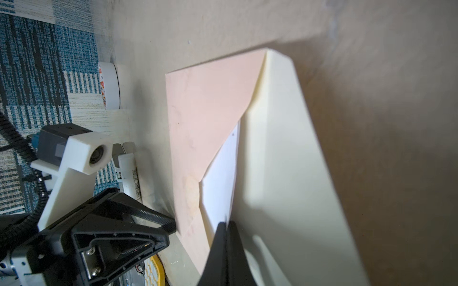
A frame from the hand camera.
- Pick the item nearer the photo's left edge: the white tube at pixel column 129, row 175 or the white letter at pixel column 221, row 178?
(1) the white letter (2) the white tube
- 2
- If the white tube at pixel column 129, row 175 drifted to the right in the image and the white letter at pixel column 221, row 178 didn't move, would the two get closer horizontally?
(1) no (2) yes
- 2
